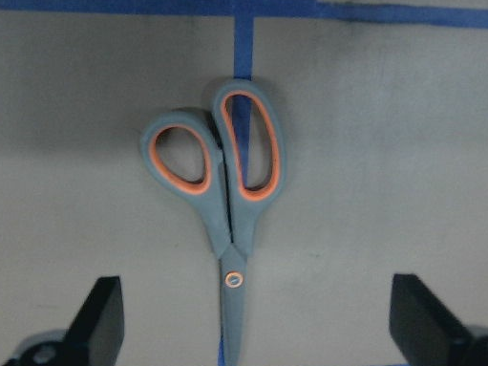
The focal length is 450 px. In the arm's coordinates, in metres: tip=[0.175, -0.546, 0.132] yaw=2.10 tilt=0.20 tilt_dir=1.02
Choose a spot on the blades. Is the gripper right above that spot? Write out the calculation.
Blades: at (231, 316)
Where the gripper would land: (230, 170)
Error right in the image ≈ -0.001 m
Error up in the image ≈ -0.108 m
Image right, in the arm's axes = (cos(yaw), sin(yaw)) = (cos(2.10), sin(2.10)) = (-0.505, 0.863)
Image up, in the arm's axes = (-sin(yaw), cos(yaw)) = (-0.863, -0.505)
Move = error right * image right + error up * image up = -0.001 * (-0.505, 0.863) + (-0.108) * (-0.863, -0.505) = (0.094, 0.054) m
Goal = tip + move = (0.175, -0.546) + (0.094, 0.054) = (0.269, -0.492) m
Distance to move = sqrt(0.094^2 + 0.054^2) = 0.108 m
Lined up (within 0.02 m)? 0.108 >= 0.02, so no
